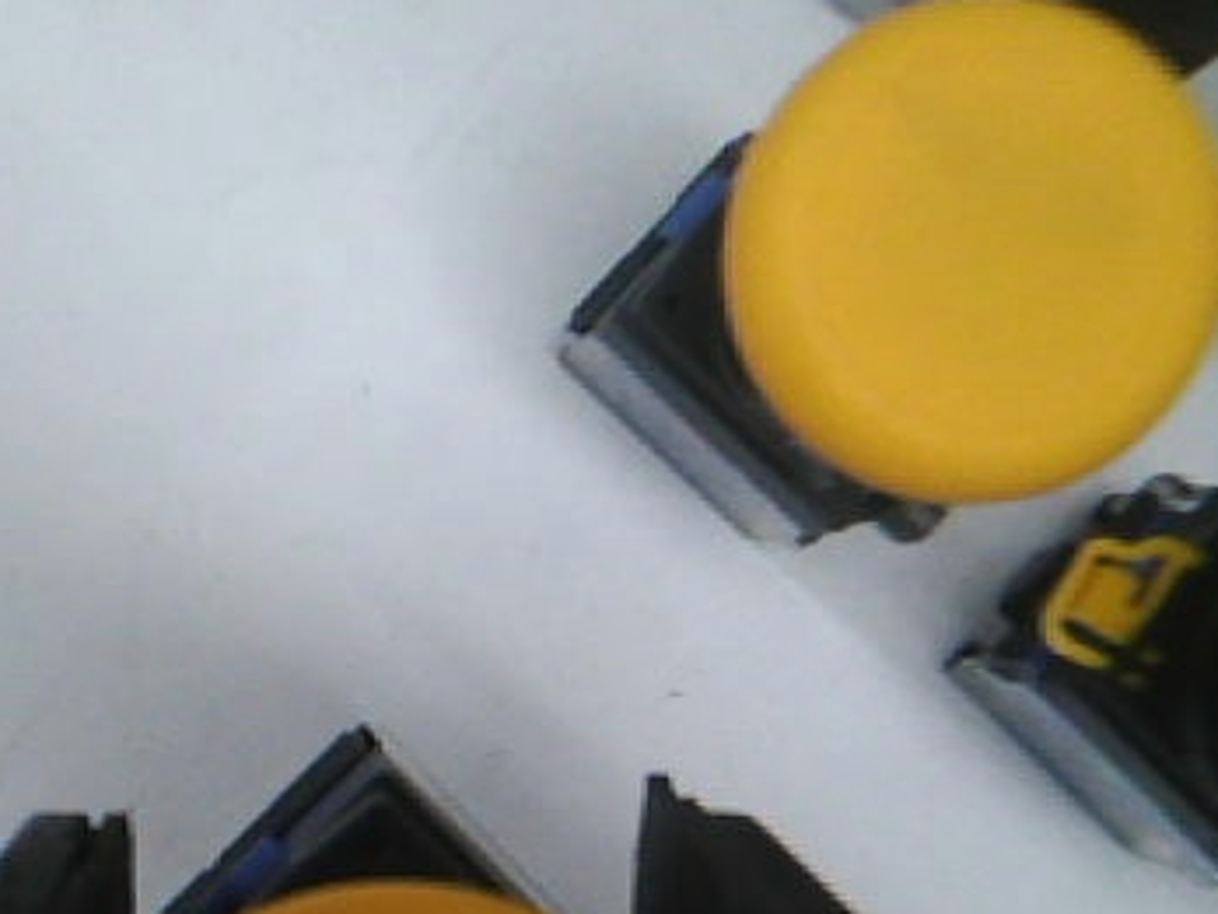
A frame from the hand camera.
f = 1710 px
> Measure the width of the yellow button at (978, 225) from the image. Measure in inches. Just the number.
1.5
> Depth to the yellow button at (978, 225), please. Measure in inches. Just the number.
5.1
